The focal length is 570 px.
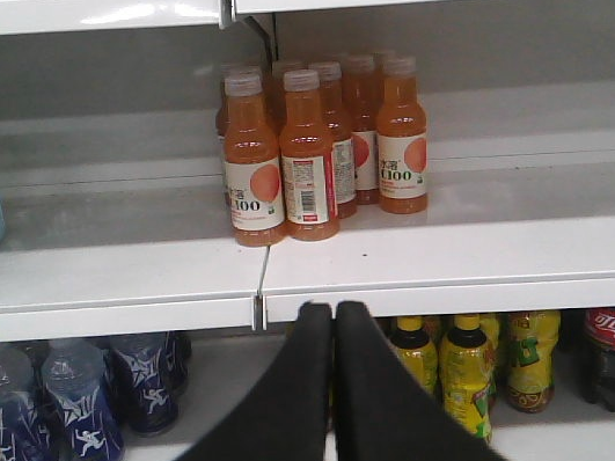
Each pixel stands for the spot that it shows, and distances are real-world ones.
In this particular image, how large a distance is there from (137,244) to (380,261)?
0.303m

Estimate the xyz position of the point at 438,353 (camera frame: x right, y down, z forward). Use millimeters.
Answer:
(164, 155, 722)

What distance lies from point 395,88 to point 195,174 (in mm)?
361

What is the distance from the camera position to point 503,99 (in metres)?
0.840

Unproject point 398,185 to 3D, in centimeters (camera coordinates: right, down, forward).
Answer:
(11.7, -5.7, 73.0)

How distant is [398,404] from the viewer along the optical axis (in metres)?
0.079

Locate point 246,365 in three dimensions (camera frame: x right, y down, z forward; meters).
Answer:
(-0.101, 0.223, 0.967)

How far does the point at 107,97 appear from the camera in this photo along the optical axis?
861mm

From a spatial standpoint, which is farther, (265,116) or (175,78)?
(175,78)

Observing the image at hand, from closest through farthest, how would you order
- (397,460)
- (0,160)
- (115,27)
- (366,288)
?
(397,460) → (115,27) → (366,288) → (0,160)

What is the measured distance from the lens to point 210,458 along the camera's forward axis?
0.067 metres

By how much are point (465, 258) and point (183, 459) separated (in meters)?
0.582

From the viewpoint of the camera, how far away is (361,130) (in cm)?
74.0

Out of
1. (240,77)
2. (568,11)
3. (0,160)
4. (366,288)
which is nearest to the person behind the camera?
(366,288)

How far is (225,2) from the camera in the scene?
473 millimetres

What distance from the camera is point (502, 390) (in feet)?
2.723

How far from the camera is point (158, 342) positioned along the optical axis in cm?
81.3

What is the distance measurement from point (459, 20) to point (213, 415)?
2.222 feet

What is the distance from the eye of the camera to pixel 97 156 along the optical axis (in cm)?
89.4

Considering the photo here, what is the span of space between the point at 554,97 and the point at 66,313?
2.340 feet

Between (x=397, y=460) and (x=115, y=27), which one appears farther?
(x=115, y=27)

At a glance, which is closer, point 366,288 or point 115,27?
point 115,27

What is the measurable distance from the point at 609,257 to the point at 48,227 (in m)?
0.697
